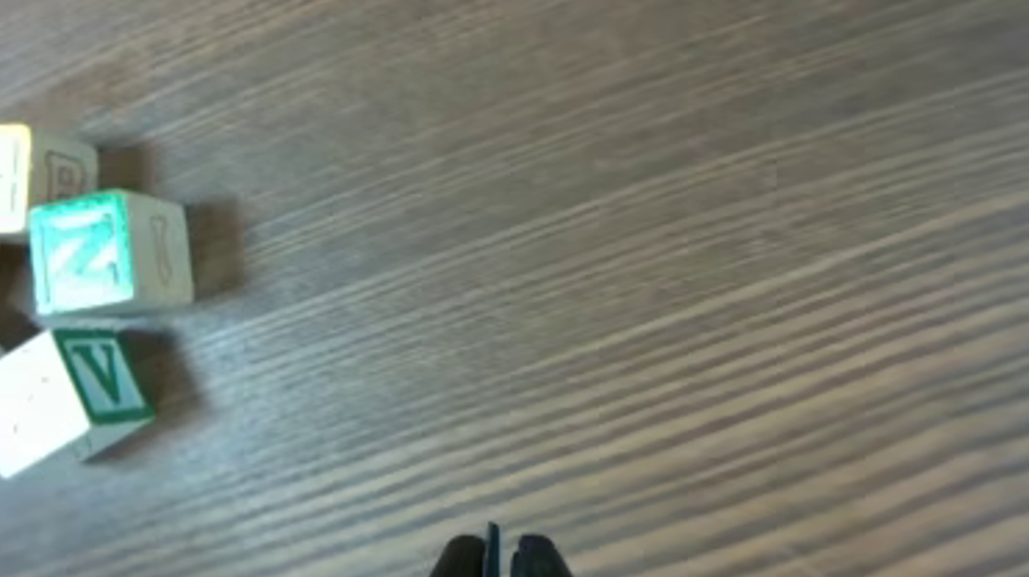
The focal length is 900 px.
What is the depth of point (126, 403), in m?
0.248
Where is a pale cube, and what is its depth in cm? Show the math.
Position in the image: (112, 234)
Edge pixels: (109, 192), (113, 311)
Size in the image = √((113 − 109)² + (311 − 192)²) = 119 px
True size ≈ 3.1 cm
Depth = focal length × true size ÷ size in the image = 900 × 3.1 ÷ 119 = 23.4 cm
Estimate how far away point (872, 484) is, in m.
0.218
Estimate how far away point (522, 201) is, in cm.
24.2
